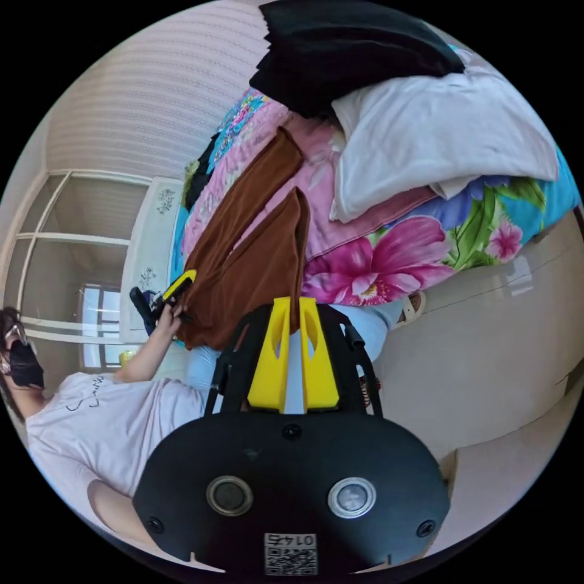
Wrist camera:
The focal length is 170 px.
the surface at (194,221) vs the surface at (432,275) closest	surface at (432,275)
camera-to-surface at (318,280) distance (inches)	10.5
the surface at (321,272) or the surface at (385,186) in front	surface at (385,186)
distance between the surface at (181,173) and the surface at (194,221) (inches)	61.1
